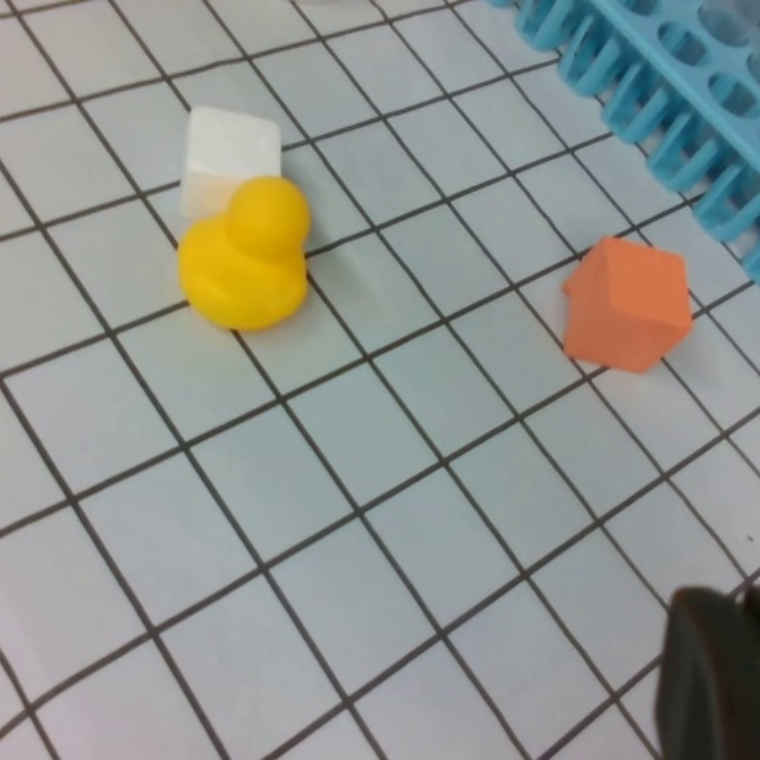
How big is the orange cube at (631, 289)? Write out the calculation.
True span ≈ 4.9 cm
Endpoints: (612, 367), (643, 244)
Span in the image = √((643 - 612)² + (367 - 244)²) = 127 px
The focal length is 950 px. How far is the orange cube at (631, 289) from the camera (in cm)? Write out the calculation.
Depth = focal length × true span / span in the image = 950 × 4.9 / 127 = 36.7 cm
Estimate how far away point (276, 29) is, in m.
0.424
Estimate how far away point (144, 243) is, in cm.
35.0
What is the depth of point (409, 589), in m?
0.316
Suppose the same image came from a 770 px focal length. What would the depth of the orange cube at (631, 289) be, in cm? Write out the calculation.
Depth = focal length × true span / span in the image = 770 × 4.9 / 127 = 29.7 cm
